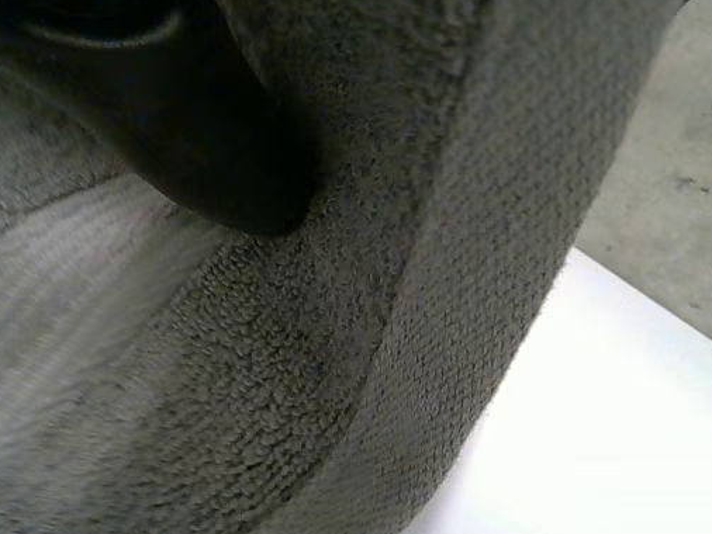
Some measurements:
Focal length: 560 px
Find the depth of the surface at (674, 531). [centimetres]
Approximately 31 centimetres
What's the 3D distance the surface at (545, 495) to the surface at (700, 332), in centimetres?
Approximately 35 centimetres
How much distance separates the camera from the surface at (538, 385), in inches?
Approximately 14 inches
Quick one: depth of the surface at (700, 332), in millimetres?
Approximately 545 millimetres
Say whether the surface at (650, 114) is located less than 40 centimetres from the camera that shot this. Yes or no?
No
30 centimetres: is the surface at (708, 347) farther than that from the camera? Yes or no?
Yes
